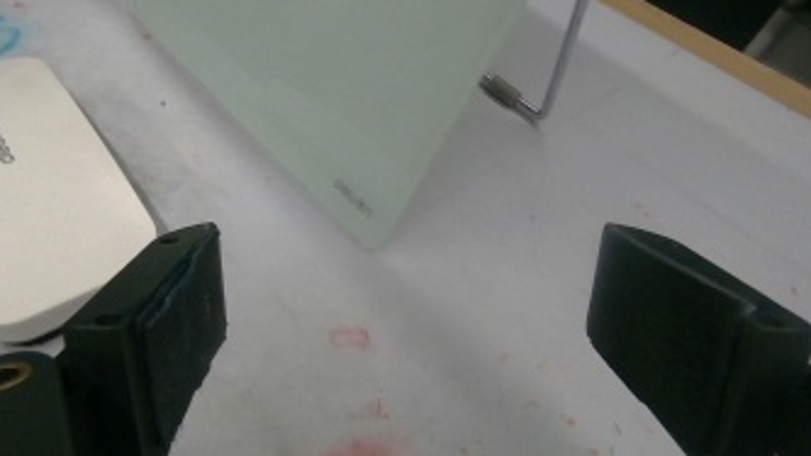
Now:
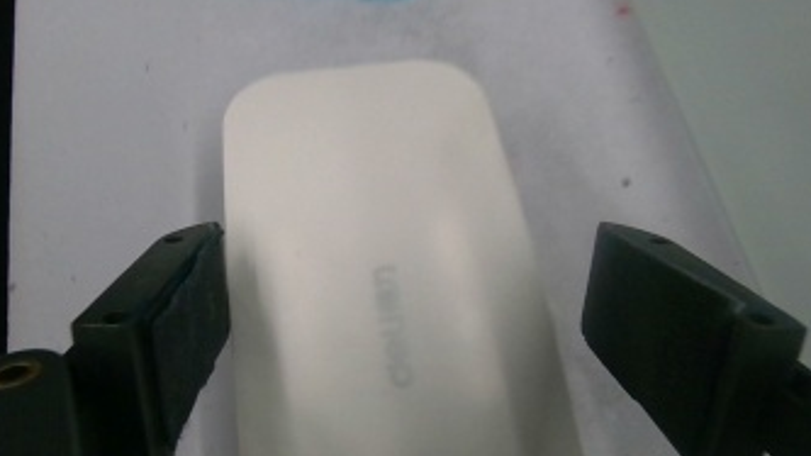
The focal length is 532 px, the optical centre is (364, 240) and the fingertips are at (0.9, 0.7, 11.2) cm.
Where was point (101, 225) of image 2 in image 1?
out of view
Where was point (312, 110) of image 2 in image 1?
out of view
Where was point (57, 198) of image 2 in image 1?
out of view
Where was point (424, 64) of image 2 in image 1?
[9, 61]
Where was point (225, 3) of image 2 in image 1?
out of view
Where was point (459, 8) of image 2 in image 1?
[44, 51]
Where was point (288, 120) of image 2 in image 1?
out of view
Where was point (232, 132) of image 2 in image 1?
out of view
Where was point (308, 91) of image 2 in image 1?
out of view
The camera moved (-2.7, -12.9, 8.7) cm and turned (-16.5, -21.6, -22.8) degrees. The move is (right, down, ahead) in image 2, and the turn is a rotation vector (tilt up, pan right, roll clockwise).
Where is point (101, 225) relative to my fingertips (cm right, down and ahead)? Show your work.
Same point in image 1: out of view, so can't triangulate
Depth by eye ≈ 13.6 cm
Right of the camera = (x − centre x) × depth / focal length = (101 − 364) × 13.6 / 532 = -6.7 cm
Down from the camera = (y − centre y) × depth / focal length = (225 − 240) × 13.6 / 532 = -0.4 cm
From the fingertips = (right, down, depth) − fingertips = (-6.7, -0.4, 13.6) − (0.9, 0.7, 11.2) = (-7.6, -1.1, 2.4) cm
Between the fingers? no
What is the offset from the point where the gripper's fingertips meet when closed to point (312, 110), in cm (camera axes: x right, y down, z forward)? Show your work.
Same point in image 1: out of view, so can't triangulate
Depth by eye ≈ 11.5 cm
Right of the camera = (x − centre x) × depth / focal length = (312 − 364) × 11.5 / 532 = -1.1 cm
Down from the camera = (y − centre y) × depth / focal length = (110 − 240) × 11.5 / 532 = -2.8 cm
From the fingertips = (right, down, depth) − fingertips = (-1.1, -2.8, 11.5) − (0.9, 0.7, 11.2) = (-2.0, -3.5, 0.3) cm
Between the fingers? no
